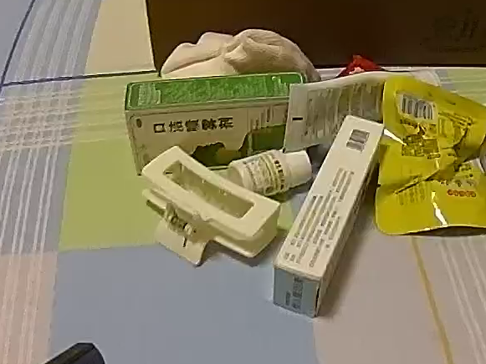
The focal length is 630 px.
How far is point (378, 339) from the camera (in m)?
0.334
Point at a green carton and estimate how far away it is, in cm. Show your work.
Position in the image: (208, 119)
Endpoints: (125, 125), (285, 116)
Size in pixels = √((285 − 125)² + (125 − 116)²) = 160 px
True size ≈ 10.0 cm
Distance from the camera = focal length × true size ÷ size in pixels = 630 × 10.0 ÷ 160 = 39.4 cm
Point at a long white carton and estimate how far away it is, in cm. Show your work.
Position in the image: (330, 216)
Endpoints: (302, 204), (352, 225)
Size in pixels = √((352 − 302)² + (225 − 204)²) = 54 px
True size ≈ 3.0 cm
Distance from the camera = focal length × true size ÷ size in pixels = 630 × 3.0 ÷ 54 = 35.0 cm
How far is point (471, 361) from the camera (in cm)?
32.7
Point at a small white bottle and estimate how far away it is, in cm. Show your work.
Position in the image: (272, 171)
Endpoints: (238, 183), (311, 161)
Size in pixels = √((311 − 238)² + (183 − 161)²) = 76 px
True size ≈ 4.9 cm
Distance from the camera = focal length × true size ÷ size in pixels = 630 × 4.9 ÷ 76 = 40.6 cm
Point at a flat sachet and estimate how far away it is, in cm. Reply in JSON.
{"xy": [335, 103], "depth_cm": 39.4}
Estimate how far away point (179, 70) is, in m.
0.412
